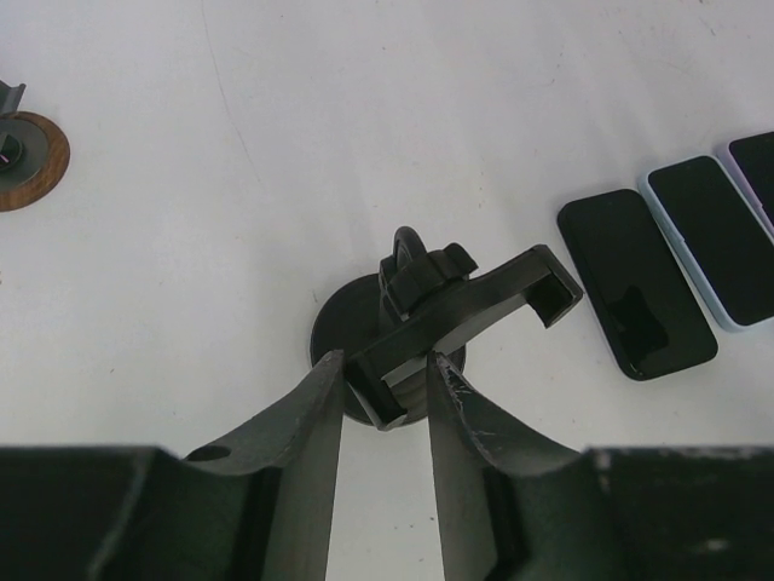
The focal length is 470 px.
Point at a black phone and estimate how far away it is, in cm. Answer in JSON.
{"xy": [657, 329], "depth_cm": 36.0}
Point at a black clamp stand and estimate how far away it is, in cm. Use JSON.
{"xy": [406, 311], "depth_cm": 15.9}
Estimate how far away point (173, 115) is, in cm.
41.0
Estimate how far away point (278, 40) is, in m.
0.44
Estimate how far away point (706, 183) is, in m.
0.40
